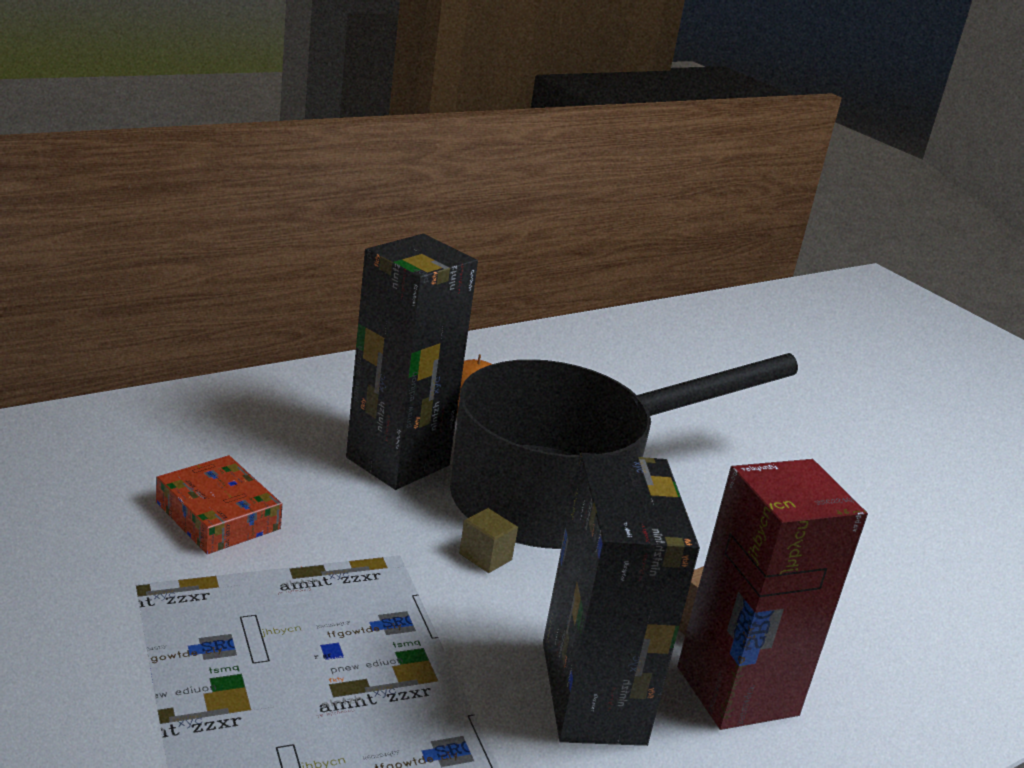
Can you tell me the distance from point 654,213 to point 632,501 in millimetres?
945

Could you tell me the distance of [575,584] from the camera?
0.840 metres

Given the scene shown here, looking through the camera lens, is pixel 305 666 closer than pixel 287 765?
No

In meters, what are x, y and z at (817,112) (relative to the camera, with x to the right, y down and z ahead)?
(0.446, -0.396, 1.790)

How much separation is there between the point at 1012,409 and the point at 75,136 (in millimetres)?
1067

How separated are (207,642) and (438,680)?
0.170 meters

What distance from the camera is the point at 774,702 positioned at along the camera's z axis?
89.0 cm

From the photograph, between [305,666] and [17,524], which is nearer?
[305,666]

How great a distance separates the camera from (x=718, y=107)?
1.671m

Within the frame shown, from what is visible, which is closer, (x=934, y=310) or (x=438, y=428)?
(x=438, y=428)

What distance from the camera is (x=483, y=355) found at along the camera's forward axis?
53.22 inches

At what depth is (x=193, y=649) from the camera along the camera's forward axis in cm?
88.1

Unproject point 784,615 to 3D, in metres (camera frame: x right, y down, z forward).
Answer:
(0.188, 0.160, 0.845)

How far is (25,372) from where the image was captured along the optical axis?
1281 millimetres

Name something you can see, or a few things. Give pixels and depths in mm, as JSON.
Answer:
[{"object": "pot", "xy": [561, 425], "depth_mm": 1178}]

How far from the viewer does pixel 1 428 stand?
109.3 cm

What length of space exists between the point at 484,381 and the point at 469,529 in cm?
17.1

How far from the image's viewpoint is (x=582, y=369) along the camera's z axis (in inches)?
45.19
